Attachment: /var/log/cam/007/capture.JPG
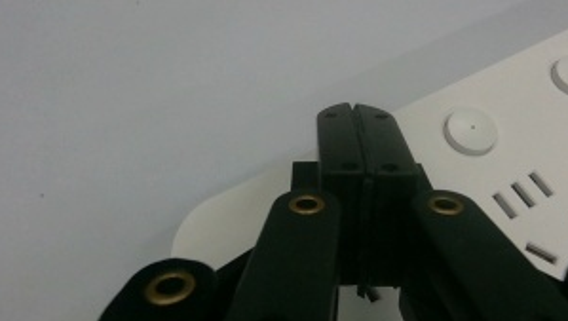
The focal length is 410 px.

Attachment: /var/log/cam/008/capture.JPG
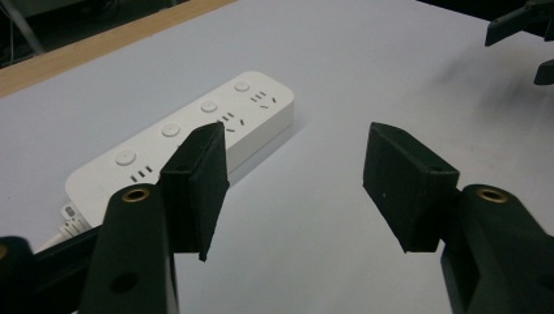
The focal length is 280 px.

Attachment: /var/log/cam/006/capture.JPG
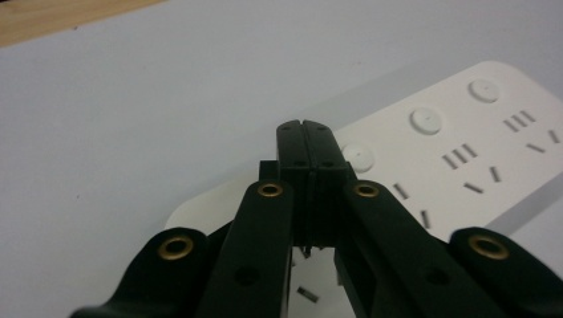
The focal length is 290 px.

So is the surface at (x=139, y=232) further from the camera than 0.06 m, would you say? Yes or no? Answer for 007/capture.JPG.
Yes.
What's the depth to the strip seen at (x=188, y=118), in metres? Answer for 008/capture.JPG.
0.258 m.
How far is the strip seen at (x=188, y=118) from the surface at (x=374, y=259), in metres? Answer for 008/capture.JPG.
0.195 m.
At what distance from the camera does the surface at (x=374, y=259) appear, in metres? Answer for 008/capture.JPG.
0.210 m.
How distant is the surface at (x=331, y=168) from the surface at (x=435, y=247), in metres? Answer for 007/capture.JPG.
0.028 m.
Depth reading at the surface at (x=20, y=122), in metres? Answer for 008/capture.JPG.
0.287 m.
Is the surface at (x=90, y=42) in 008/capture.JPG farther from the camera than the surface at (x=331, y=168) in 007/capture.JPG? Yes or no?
Yes.
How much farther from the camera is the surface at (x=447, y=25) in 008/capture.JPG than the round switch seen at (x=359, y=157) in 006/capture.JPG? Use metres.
0.321 m.
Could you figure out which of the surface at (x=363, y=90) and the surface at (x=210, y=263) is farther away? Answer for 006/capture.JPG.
The surface at (x=363, y=90).
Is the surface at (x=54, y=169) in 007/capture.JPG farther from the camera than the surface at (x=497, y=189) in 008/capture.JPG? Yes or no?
Yes.
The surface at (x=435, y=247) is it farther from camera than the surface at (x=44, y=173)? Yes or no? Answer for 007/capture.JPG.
No.
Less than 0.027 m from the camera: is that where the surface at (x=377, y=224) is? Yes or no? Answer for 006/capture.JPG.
No.
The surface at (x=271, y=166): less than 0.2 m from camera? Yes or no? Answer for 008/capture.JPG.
No.
